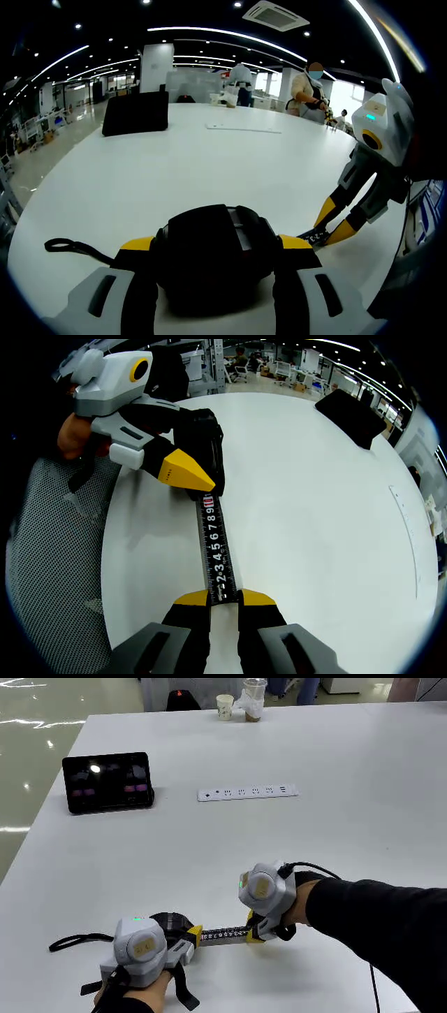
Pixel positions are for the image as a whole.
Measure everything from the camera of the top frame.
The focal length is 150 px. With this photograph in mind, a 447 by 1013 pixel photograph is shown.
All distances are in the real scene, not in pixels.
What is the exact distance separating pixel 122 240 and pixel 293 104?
1730 millimetres

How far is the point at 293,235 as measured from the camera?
16.5 centimetres

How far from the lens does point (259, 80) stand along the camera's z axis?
5.102 m

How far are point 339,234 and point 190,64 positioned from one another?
6623mm

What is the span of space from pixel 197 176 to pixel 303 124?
92.4 centimetres

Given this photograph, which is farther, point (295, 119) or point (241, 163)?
point (295, 119)

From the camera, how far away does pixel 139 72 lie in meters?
3.637

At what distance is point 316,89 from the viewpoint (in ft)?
3.921

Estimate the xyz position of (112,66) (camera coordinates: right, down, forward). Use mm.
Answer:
(-4093, -3923, 3451)

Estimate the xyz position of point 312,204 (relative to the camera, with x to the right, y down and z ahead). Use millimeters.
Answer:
(161, 62, 216)

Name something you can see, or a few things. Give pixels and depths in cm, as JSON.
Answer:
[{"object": "table", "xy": [307, 150], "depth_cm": 44.0}, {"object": "case", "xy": [217, 254], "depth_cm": 6.6}]

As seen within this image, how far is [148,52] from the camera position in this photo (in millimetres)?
3165

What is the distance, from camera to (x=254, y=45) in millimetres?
3450

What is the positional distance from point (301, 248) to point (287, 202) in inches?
6.03

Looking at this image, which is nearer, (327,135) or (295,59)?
(327,135)

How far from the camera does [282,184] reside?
0.260m

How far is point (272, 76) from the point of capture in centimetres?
496.4

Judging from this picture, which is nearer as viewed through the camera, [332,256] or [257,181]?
[332,256]
